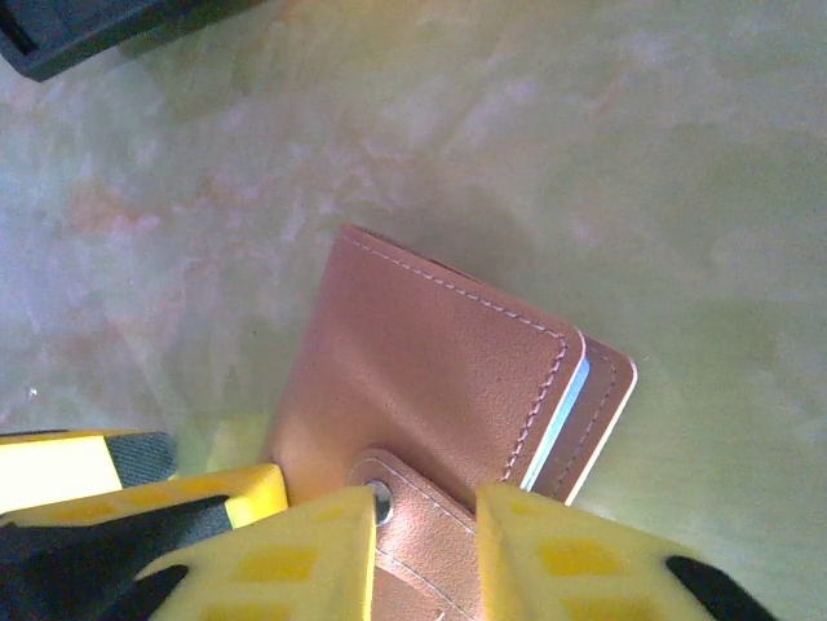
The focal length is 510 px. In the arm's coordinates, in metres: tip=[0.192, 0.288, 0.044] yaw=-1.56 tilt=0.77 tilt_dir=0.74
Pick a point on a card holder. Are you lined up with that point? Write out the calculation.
Card holder: pixel (439, 374)
Spot straight below the gripper: (448, 498)
Offset right in the image: about -0.003 m
Offset up in the image: about 0.025 m
Image right, in the arm's axes = (cos(yaw), sin(yaw)) = (cos(-1.56), sin(-1.56)) = (0.011, -1.000)
Image up, in the arm's axes = (-sin(yaw), cos(yaw)) = (1.000, 0.011)
Move = offset right * image right + offset up * image up = -0.003 * (0.011, -1.000) + 0.025 * (1.000, 0.011) = (0.025, 0.003) m
Goal = tip + move = (0.192, 0.288) + (0.025, 0.003) = (0.217, 0.291) m
Distance to move = sqrt(0.025^2 + 0.003^2) = 0.025 m
Lined up (within 0.02 m)? 0.025 >= 0.02, so no
